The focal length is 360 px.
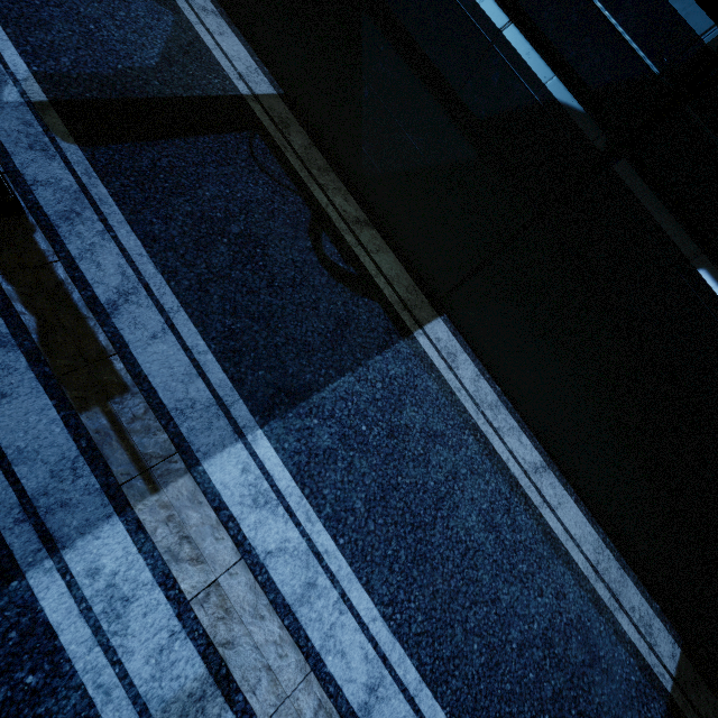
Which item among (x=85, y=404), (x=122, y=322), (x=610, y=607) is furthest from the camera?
(x=610, y=607)

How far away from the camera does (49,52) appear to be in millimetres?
4926

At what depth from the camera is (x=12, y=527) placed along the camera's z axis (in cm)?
302

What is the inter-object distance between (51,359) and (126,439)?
1.09 m

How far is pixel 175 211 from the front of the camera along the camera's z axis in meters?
4.79

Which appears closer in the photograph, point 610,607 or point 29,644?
point 29,644

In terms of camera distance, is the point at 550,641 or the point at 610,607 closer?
the point at 550,641

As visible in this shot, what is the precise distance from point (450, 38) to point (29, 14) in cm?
584

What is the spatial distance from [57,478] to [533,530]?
580 centimetres

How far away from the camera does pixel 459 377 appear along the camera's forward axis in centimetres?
576

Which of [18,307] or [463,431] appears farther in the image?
[463,431]

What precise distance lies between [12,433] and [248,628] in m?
2.81

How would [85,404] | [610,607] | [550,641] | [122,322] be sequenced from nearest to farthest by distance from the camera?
[85,404] → [122,322] → [550,641] → [610,607]

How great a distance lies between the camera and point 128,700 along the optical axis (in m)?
2.92

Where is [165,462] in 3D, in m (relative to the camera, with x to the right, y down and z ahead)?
(-1.96, 1.05, 3.63)

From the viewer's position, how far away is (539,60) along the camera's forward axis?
367 centimetres

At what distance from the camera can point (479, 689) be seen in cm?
407

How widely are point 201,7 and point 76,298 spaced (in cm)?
645

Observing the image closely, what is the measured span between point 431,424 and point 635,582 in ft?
13.8

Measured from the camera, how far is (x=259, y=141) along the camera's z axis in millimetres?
5922

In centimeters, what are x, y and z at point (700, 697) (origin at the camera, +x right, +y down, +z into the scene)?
(507, 502, 532)

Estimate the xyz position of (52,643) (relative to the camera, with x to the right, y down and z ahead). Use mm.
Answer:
(-2449, 2270, 2865)

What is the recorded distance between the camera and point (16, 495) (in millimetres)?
3105
